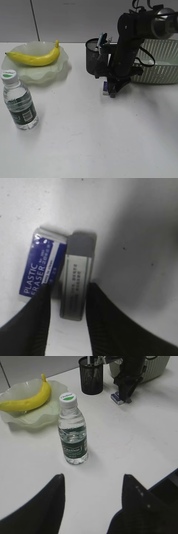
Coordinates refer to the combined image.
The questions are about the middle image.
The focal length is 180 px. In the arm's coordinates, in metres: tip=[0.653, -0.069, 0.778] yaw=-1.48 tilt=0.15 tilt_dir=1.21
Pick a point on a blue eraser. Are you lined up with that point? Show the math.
Blue eraser: at (42, 269)
Going straight down, the gripper lands at: (68, 298)
Gap right in the picture ≈ -0.015 m
Gap up in the picture ≈ 0.023 m
Picture right, in the arm's axes = (cos(yaw), sin(yaw)) = (cos(-1.48), sin(-1.48)) = (0.091, -0.996)
Picture up, in the arm's axes = (-sin(yaw), cos(yaw)) = (0.996, 0.091)
Move = gap right * picture right + gap up * picture up = -0.015 * (0.091, -0.996) + 0.023 * (0.996, 0.091) = (0.022, 0.017) m
Goal = tip + move = (0.653, -0.069) + (0.022, 0.017) = (0.675, -0.052) m
Distance to move = sqrt(0.022^2 + 0.017^2) = 0.028 m
Lined up (within 0.02 m)? 0.028 >= 0.02, so no
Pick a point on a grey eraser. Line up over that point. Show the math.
Grey eraser: at (76, 280)
Going straight down, the gripper lands at: (68, 298)
Gap right in the picture ≈ 0.006 m
Gap up in the picture ≈ 0.020 m
Picture right, in the arm's axes = (cos(yaw), sin(yaw)) = (cos(-1.48), sin(-1.48)) = (0.091, -0.996)
Picture up, in the arm's axes = (-sin(yaw), cos(yaw)) = (0.996, 0.091)
Move = gap right * picture right + gap up * picture up = 0.006 * (0.091, -0.996) + 0.020 * (0.996, 0.091) = (0.020, -0.004) m
Goal = tip + move = (0.653, -0.069) + (0.020, -0.004) = (0.673, -0.073) m
Distance to move = sqrt(0.020^2 + (-0.004)^2) = 0.02040 m
Already lined up (within 0.02 m)? 0.02040 >= 0.02, so no
